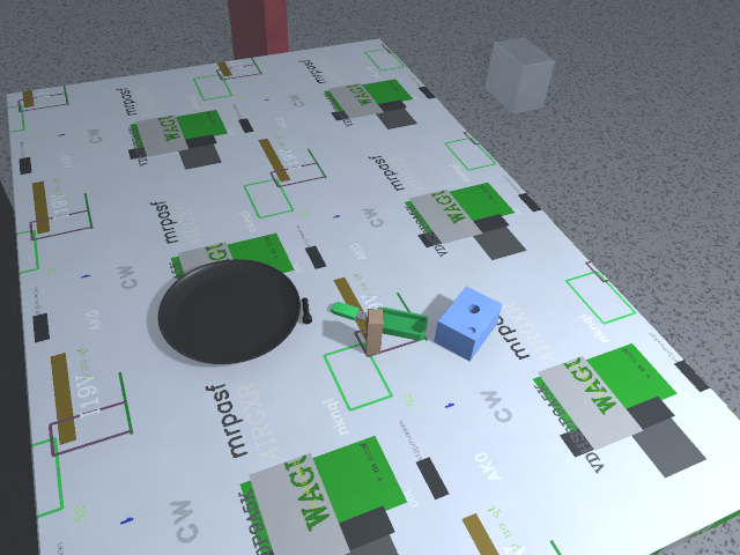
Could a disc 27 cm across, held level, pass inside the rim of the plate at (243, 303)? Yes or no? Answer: no
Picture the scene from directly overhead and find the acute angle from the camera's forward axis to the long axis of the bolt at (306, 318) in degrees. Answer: 12
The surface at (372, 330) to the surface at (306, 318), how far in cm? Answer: 10
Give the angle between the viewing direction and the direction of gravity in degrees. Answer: 45
